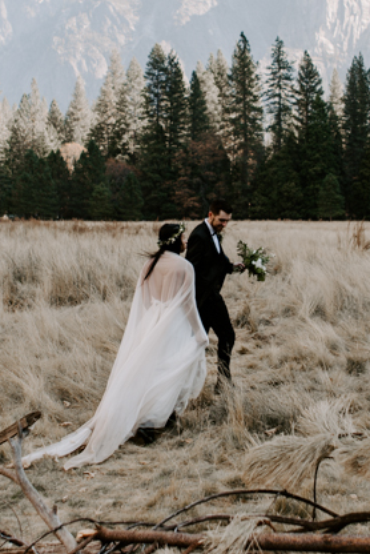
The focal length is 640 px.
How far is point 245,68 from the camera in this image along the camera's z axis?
187ft

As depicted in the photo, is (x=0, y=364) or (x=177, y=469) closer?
(x=177, y=469)

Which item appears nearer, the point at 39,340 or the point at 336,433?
the point at 336,433

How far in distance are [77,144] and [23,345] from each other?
67.7 meters

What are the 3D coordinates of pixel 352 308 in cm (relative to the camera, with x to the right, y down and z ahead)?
(210, 33, 831)

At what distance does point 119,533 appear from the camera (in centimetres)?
261

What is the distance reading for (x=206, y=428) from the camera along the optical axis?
577cm

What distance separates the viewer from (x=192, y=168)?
57744 millimetres

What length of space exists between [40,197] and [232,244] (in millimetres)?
40049

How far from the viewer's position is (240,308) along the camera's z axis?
898cm

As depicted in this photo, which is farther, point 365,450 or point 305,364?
point 305,364

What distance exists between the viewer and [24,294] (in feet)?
33.2

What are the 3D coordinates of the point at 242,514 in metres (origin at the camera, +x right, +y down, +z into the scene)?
(0.18, 0.72, 2.23)

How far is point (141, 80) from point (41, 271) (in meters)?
69.1

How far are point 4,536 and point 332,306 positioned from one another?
18.0 feet

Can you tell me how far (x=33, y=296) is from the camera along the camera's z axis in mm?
10063

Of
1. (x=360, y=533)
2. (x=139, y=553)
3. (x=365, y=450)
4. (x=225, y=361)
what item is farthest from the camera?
(x=225, y=361)

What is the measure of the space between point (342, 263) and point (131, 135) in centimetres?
6066

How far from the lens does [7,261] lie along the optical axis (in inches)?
441

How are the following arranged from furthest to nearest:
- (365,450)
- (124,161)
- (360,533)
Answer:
(124,161)
(360,533)
(365,450)

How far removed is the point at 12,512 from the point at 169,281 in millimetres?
2311

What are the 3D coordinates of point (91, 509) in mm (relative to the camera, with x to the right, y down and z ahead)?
(-603, 1424, 4472)

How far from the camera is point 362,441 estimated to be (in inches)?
88.8
